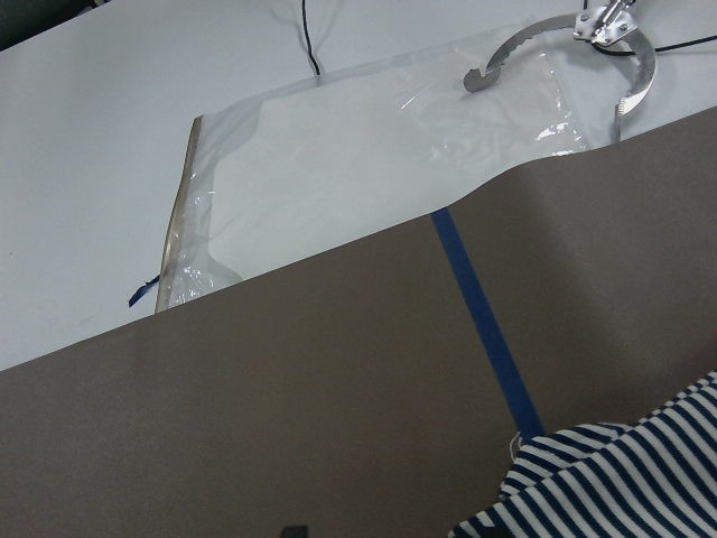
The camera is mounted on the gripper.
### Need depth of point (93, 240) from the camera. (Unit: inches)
approx. 20.9 inches

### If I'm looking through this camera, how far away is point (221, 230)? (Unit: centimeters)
approx. 47.9 centimeters

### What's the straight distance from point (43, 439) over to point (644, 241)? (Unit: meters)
approx. 0.341 meters

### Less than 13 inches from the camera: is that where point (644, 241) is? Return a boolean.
true

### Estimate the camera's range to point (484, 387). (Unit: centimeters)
approx. 23.9 centimeters

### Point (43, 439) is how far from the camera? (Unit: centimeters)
approx. 29.7 centimeters

